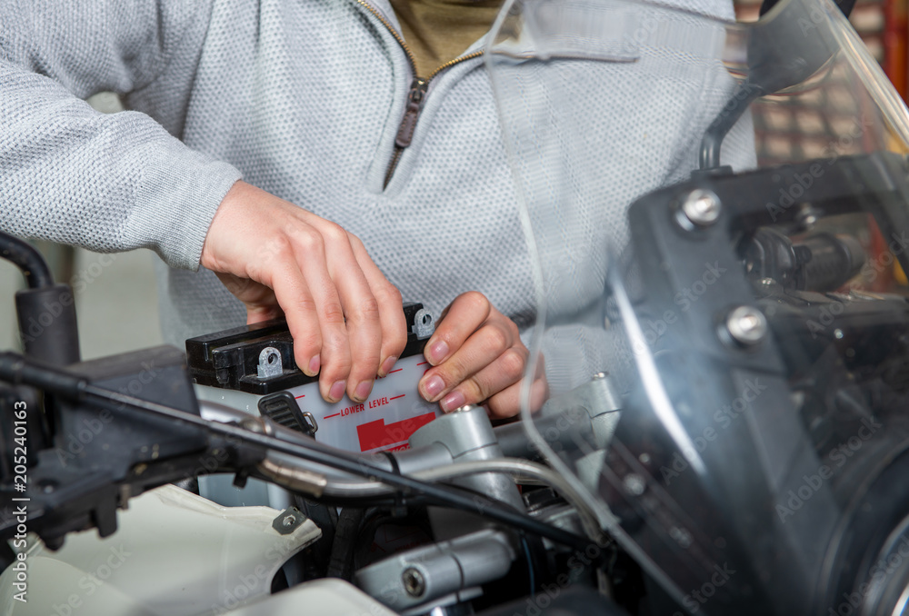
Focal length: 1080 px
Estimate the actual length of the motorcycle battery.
Lengthwise, the motorcycle battery comes in at around 145 mm.

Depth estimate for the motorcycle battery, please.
In this image, the depth of the motorcycle battery is roughly 610 mm.

